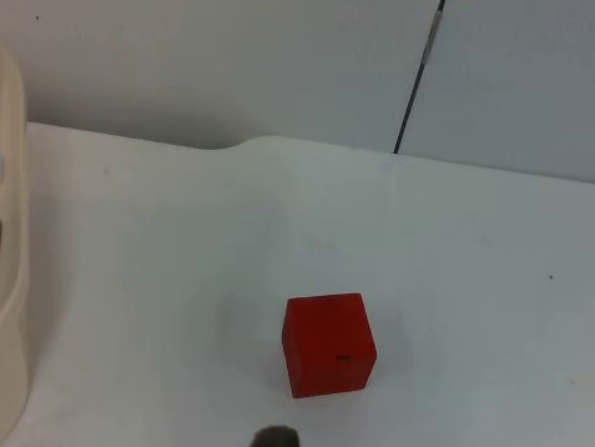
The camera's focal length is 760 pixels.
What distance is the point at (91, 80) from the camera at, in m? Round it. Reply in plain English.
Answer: The distance from the camera to the point at (91, 80) is 0.63 metres.
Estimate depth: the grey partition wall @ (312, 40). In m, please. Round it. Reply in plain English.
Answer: The grey partition wall @ (312, 40) lies at roughly 0.58 metres from the camera.
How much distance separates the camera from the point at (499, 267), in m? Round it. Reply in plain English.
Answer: Measured from the camera, the point at (499, 267) is 0.60 metres away.
